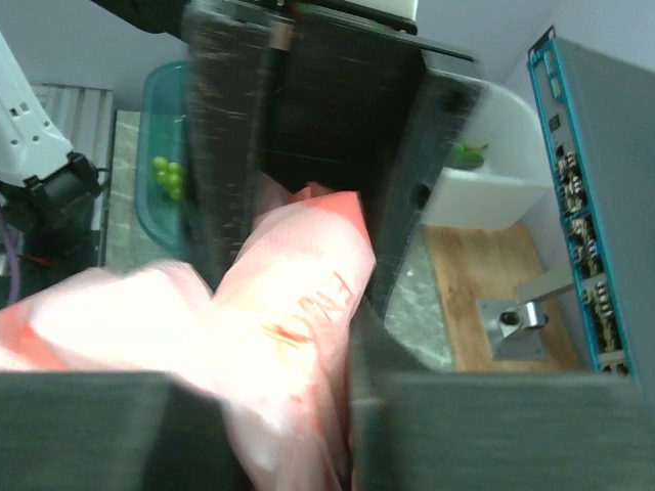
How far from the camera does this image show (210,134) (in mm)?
126

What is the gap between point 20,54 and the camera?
2.201 feet

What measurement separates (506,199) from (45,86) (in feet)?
2.434

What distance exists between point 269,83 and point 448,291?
61.7cm

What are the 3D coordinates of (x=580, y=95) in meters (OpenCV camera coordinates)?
(0.265, -0.157, 0.447)

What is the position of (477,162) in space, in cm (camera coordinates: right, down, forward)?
(30.5, -16.9, 88.2)

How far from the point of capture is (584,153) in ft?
1.363

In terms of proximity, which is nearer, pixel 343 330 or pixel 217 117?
pixel 343 330

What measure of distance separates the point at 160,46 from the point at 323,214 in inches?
27.35

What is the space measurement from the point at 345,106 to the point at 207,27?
0.052 metres

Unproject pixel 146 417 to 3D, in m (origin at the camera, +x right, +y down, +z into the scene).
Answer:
(-0.013, 0.013, 0.033)

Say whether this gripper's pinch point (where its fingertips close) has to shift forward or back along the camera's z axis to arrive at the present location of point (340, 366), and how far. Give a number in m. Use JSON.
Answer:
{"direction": "back", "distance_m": 0.057}

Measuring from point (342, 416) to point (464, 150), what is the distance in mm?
854

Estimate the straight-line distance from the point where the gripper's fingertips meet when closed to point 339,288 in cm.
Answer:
4.5

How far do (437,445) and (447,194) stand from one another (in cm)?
65.3

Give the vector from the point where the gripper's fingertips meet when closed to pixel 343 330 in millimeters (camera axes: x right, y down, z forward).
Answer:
(1, 1, -50)

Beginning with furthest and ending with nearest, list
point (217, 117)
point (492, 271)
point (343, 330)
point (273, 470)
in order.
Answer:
point (492, 271) > point (217, 117) > point (343, 330) > point (273, 470)

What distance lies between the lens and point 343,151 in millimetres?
161

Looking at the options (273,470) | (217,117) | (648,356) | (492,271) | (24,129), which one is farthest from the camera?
(492,271)

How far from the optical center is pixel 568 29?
0.744 m

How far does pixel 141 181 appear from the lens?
568mm

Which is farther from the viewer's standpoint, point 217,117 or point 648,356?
point 648,356

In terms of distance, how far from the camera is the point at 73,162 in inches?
18.26

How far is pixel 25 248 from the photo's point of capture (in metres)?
0.531

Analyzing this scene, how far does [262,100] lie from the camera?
0.124 metres

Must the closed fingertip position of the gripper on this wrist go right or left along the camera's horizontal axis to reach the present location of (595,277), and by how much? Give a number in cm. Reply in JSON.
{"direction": "right", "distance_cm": 23.8}

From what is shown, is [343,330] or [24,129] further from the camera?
[24,129]
